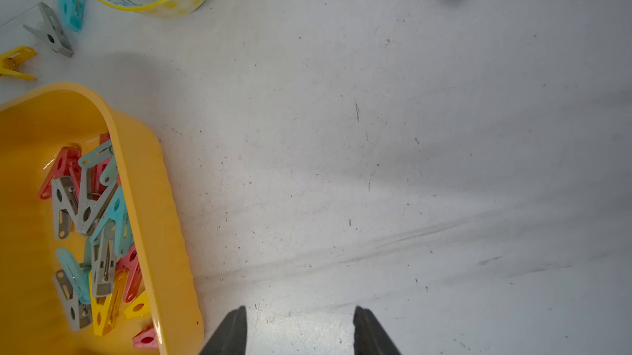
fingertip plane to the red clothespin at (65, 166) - 15.7 centimetres
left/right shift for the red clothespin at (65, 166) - 22.8 centimetres to the left
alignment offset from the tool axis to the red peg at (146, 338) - 14.0 centimetres to the left / 13.2 centimetres down
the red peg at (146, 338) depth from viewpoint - 22.6 centimetres
